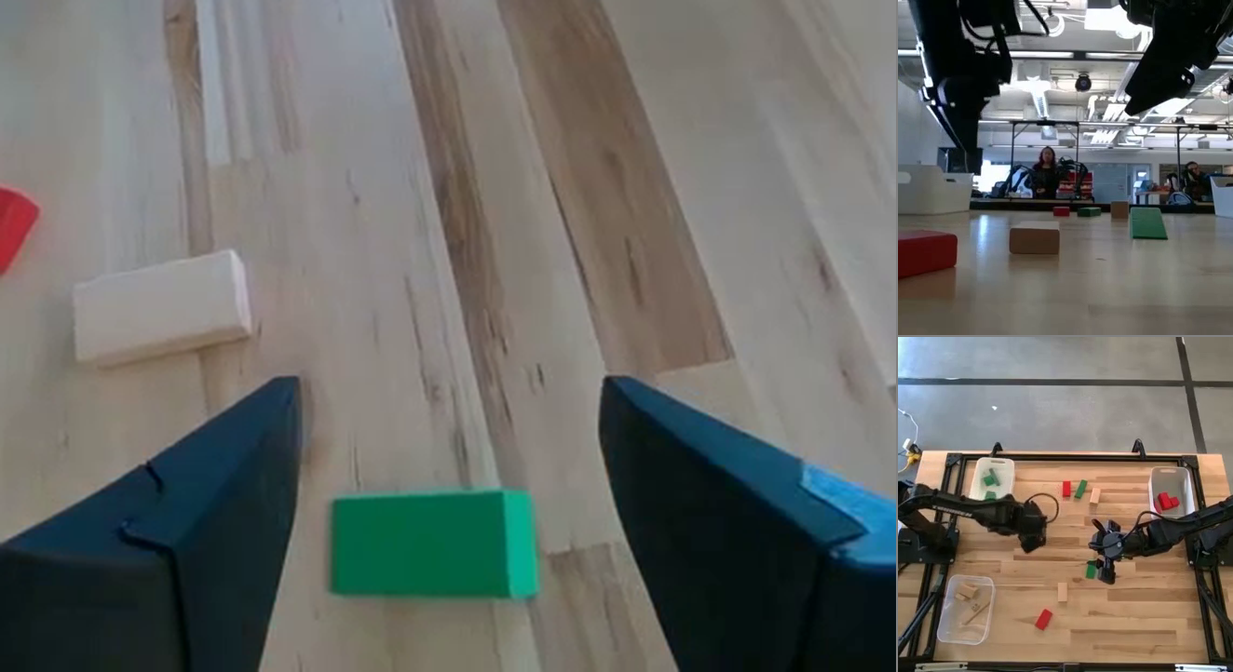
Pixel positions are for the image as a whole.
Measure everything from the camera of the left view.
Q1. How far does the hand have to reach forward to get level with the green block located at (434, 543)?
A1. 7.4 centimetres

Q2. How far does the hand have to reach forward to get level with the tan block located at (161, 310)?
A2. 13.5 centimetres

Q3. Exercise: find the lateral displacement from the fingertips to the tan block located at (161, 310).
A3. Left by 9.5 centimetres

